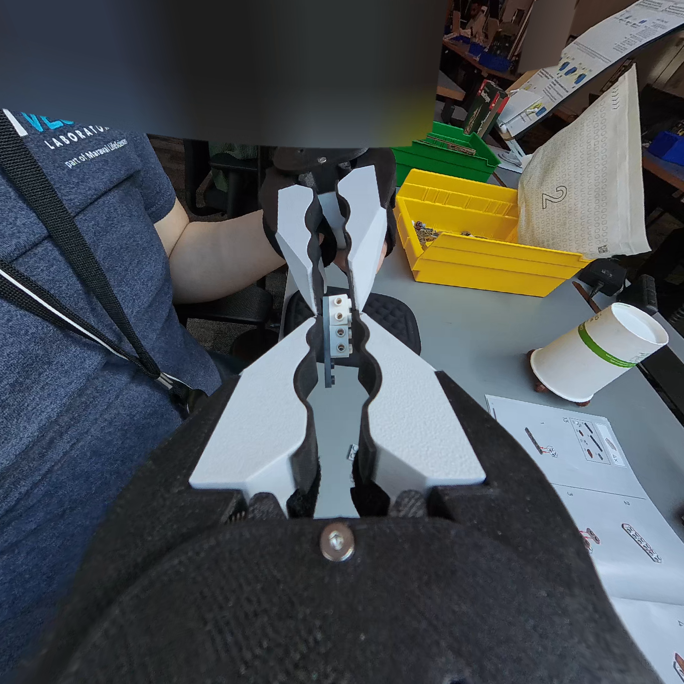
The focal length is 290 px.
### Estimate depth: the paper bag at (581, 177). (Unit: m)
0.459 m

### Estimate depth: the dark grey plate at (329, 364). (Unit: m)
0.148 m

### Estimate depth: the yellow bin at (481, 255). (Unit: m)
0.446 m

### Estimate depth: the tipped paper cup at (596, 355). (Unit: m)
0.333 m

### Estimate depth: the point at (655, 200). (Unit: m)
1.647 m

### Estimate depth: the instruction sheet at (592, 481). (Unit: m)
0.327 m

